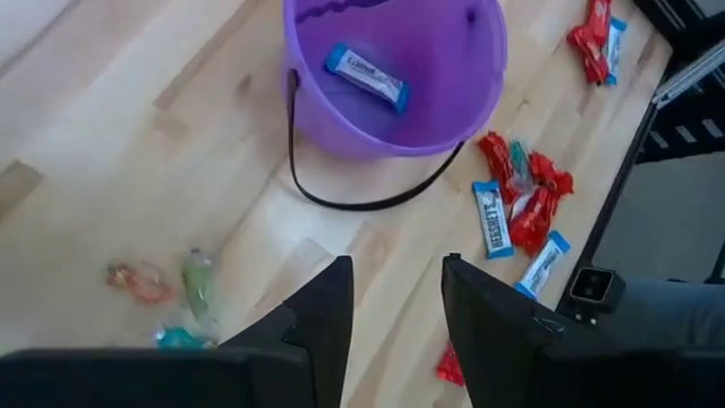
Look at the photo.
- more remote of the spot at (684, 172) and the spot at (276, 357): the spot at (684, 172)
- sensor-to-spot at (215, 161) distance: 33 centimetres
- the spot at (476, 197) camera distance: 43 centimetres
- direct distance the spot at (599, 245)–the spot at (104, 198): 57 centimetres
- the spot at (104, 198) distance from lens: 30 centimetres
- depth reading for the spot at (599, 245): 49 centimetres
